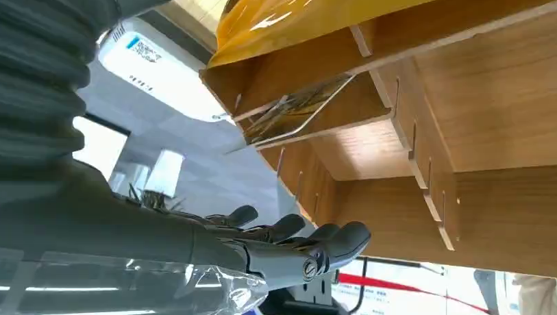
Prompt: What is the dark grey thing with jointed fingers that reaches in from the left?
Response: A robot hand

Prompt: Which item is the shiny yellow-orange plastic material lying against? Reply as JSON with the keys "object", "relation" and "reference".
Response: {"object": "yellow-orange plastic material", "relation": "next to", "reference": "brown wooden compartments"}

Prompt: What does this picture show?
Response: A dark grey robotic hand is held near a brown wooden divided shelf or box with shiny yellow-orange plastic beside it, in a bright indoor room.

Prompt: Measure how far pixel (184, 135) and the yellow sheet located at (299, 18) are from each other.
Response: about 249.3 cm

